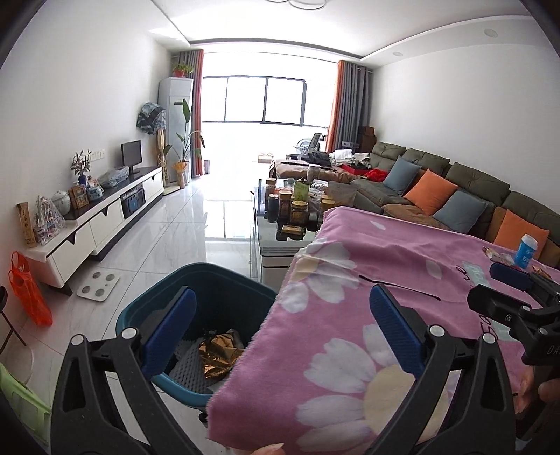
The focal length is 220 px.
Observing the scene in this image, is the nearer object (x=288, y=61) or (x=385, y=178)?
(x=385, y=178)

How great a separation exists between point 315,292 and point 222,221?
1.890 meters

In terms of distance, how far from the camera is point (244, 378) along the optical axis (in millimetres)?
122

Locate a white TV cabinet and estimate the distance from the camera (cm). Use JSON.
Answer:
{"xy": [104, 217], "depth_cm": 121.4}

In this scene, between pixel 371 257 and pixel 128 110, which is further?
pixel 128 110

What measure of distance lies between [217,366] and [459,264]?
0.423 metres

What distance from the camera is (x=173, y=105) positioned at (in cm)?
244.7

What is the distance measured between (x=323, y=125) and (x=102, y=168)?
4493 mm

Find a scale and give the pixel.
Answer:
(98, 285)

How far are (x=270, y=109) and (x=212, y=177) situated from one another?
2241 mm

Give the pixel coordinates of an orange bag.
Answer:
(26, 291)

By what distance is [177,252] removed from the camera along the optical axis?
143.1 cm

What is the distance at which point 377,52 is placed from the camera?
2146 mm

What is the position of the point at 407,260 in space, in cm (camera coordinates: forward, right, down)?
(26.7, 17.8, 5.0)

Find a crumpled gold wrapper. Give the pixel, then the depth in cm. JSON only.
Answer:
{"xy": [216, 353], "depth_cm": 26.6}

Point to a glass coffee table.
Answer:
[267,241]

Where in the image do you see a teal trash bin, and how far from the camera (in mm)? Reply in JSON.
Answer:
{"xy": [165, 297], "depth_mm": 259}

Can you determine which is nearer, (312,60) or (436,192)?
(436,192)

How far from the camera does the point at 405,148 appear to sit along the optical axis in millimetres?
2232

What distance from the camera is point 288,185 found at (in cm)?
162.9

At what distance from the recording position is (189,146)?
293.2 cm

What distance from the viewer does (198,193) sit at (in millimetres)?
2679

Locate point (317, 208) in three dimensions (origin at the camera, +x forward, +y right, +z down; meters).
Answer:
(1.055, 0.168, -0.087)
